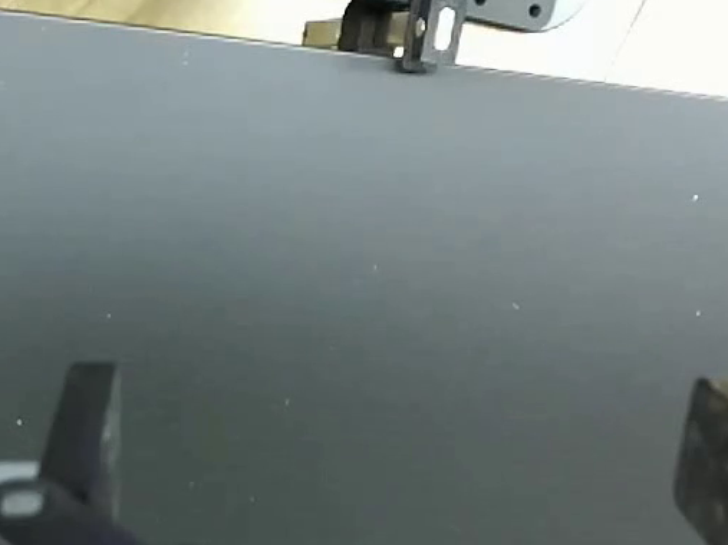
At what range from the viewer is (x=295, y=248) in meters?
0.556

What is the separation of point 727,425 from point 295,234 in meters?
0.410

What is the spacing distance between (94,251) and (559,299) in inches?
10.16

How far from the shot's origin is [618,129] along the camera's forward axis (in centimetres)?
59.2

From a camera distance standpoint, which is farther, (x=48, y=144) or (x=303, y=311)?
(x=303, y=311)

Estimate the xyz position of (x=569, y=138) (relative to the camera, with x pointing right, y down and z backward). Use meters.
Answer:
(0.107, -0.071, -0.586)

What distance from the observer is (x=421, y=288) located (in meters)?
0.582

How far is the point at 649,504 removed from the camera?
0.655m

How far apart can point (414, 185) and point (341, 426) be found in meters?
0.139

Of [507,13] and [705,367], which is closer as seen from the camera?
[507,13]

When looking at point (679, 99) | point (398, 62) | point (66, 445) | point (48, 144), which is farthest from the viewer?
point (679, 99)

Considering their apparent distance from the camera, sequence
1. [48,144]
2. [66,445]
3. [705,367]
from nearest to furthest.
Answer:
[66,445], [48,144], [705,367]

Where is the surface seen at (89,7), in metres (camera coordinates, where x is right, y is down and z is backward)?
(-0.337, -0.326, -1.266)

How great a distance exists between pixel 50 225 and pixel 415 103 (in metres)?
0.198

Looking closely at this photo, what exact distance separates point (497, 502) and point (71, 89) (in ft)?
1.103

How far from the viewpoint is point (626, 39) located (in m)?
1.429

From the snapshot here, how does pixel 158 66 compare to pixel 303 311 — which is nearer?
pixel 158 66

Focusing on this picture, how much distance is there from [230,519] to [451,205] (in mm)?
211

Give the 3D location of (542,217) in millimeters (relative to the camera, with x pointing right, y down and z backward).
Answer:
(94, -30, -592)

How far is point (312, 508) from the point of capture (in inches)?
23.39

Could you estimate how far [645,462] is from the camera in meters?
0.647

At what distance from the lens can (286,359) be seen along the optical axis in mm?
570

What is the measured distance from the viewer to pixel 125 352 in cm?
54.4
